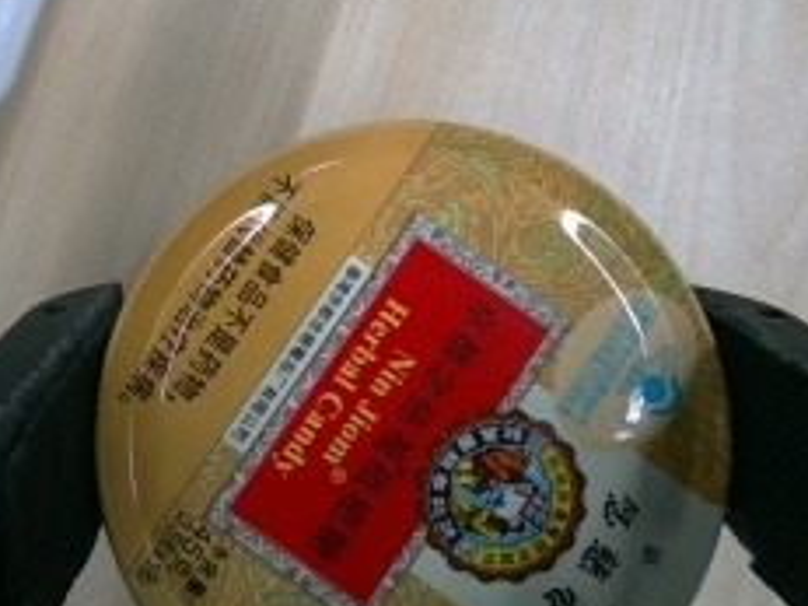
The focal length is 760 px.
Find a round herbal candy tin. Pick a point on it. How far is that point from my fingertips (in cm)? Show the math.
Where the fingertips would meet: pixel (397, 334), depth ≈ 11.4 cm
Round herbal candy tin: pixel (417, 408), depth ≈ 7.9 cm
Ahead = object depth - fingertip depth = 7.9 - 11.4 = -3.5 cm
Right of the fingertips ≈ -0.1 cm
Down from the fingertips ≈ 0.5 cm
Straight-line distance = sqrt(ahead^2 + right^2 + down^2) = sqrt((-3.5)^2 + (-0.1)^2 + 0.5^2) = 3.5 cm
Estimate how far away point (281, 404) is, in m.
0.08
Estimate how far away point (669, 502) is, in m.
0.08
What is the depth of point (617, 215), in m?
0.08
